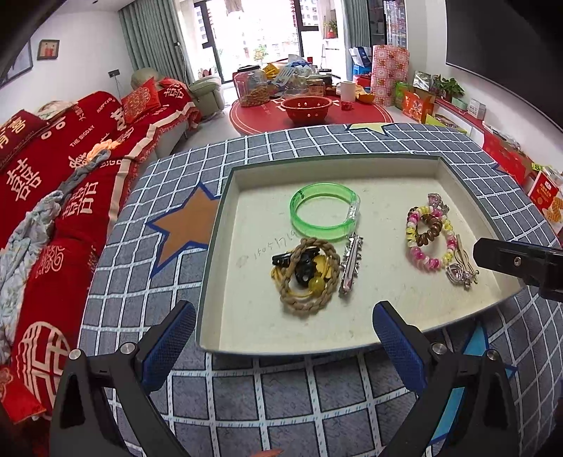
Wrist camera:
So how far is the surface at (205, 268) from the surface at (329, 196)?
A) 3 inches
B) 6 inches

B)

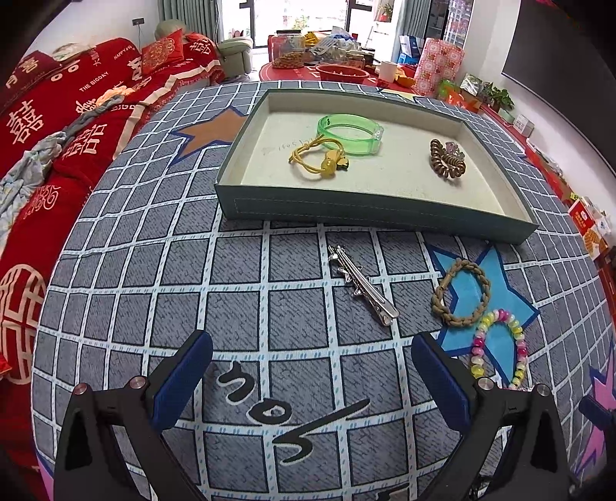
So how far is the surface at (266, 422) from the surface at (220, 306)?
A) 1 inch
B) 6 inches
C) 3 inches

C)

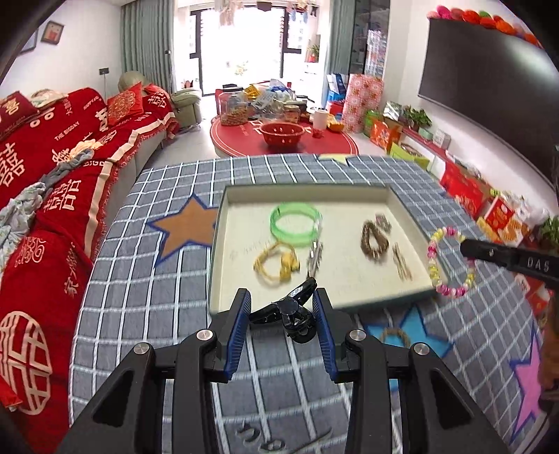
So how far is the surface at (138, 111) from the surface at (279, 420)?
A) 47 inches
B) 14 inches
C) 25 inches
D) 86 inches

D)

